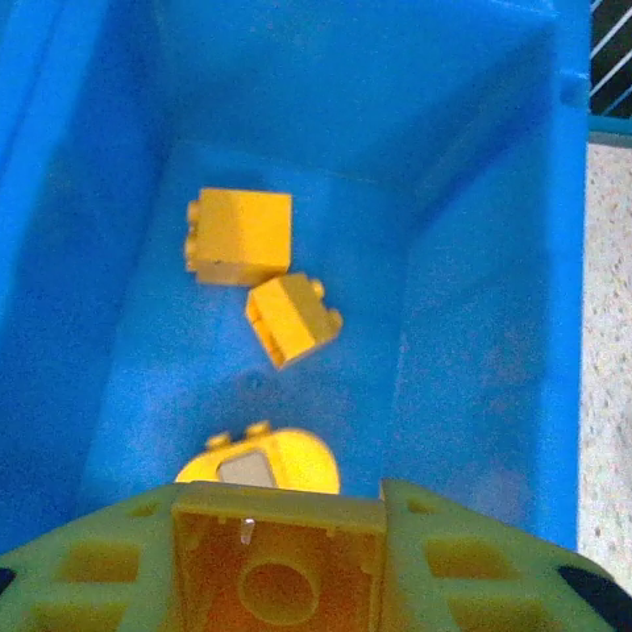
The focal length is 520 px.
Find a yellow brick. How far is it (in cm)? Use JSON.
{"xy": [238, 229], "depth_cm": 21.3}
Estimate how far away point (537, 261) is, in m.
0.142
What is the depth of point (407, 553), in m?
0.067
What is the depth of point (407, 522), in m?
0.074
